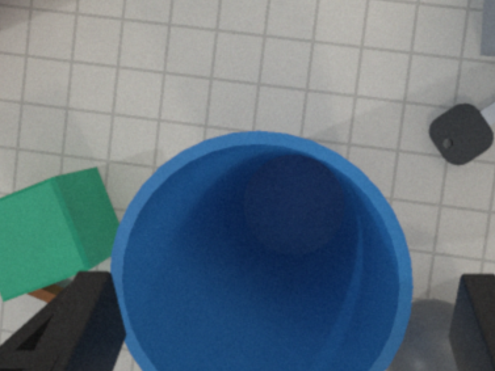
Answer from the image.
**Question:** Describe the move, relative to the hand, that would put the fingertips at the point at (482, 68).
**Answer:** Right by 3in, then up by 0in, then forward by 5in

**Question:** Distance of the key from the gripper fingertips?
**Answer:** 5in

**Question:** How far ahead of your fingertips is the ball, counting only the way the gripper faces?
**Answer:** 2in

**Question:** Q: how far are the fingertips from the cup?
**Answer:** 4in

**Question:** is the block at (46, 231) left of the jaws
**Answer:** Yes

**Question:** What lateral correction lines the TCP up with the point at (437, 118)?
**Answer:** Right by 2in

